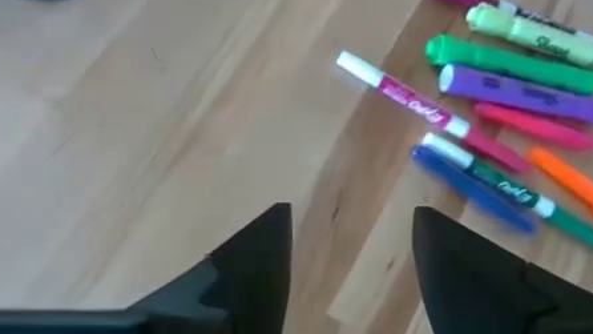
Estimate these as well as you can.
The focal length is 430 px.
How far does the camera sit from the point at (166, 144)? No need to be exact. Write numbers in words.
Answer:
Twenty-three centimetres
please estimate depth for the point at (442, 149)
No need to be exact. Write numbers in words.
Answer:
Twenty-five centimetres
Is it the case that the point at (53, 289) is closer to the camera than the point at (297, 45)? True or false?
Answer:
True
